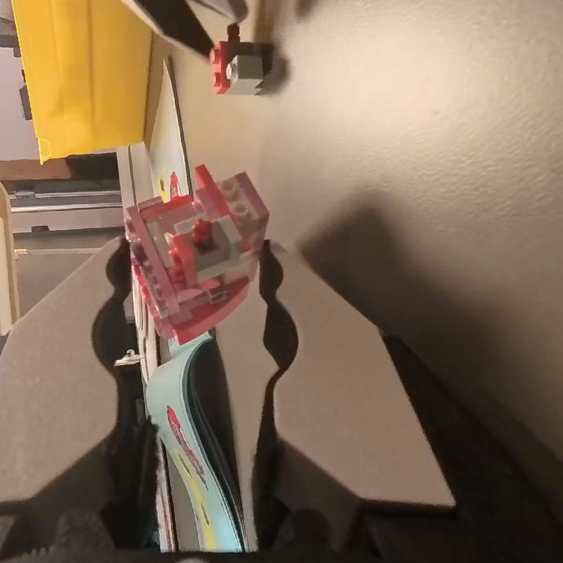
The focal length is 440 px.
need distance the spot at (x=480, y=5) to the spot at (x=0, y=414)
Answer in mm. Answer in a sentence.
The vector from the spot at (x=480, y=5) to the spot at (x=0, y=414) has a length of 110 mm.
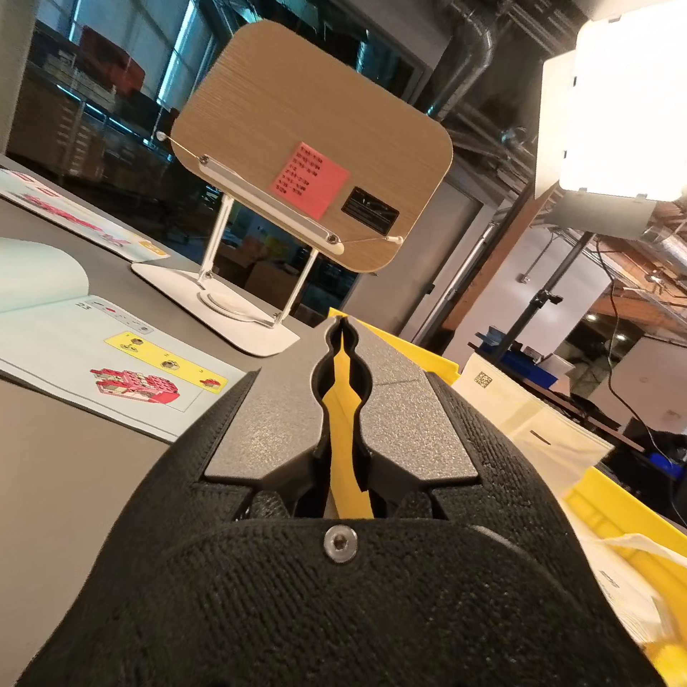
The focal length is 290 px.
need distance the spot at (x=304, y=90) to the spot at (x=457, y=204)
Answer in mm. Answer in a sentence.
The vector from the spot at (x=304, y=90) to the spot at (x=457, y=204) has a length of 4114 mm.
